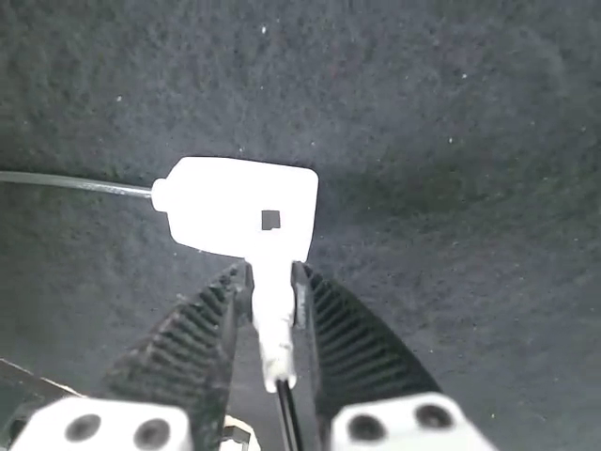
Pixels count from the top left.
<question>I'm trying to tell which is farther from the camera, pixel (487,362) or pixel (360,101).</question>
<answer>pixel (487,362)</answer>
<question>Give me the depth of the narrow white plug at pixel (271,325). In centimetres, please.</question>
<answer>12.1</answer>
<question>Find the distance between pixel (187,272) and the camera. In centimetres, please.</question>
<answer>18.3</answer>
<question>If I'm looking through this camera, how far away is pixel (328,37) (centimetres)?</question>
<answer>12.0</answer>
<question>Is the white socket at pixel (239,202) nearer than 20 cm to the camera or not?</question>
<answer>yes</answer>
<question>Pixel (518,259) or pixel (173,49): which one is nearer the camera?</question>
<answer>pixel (173,49)</answer>
